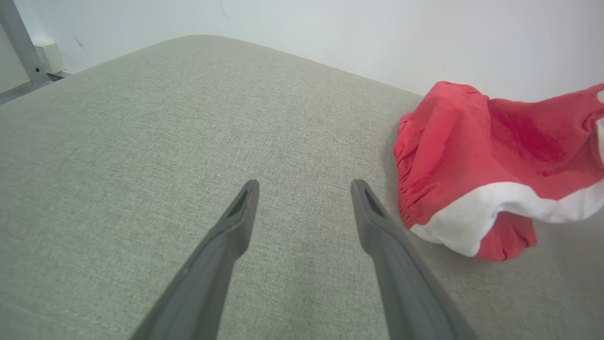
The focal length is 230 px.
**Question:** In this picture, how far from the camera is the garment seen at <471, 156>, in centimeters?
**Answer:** It's 14.7 centimeters away.

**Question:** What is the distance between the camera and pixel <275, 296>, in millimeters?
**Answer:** Estimated at 142 millimeters.

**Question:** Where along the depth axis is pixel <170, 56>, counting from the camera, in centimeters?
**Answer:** About 30.8 centimeters from the camera.

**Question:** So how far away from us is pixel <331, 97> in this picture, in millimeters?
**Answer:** The depth is 303 millimeters.

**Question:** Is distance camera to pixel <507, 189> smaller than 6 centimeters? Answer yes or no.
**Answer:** no

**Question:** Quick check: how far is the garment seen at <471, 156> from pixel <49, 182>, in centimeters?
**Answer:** Just about 29.5 centimeters.

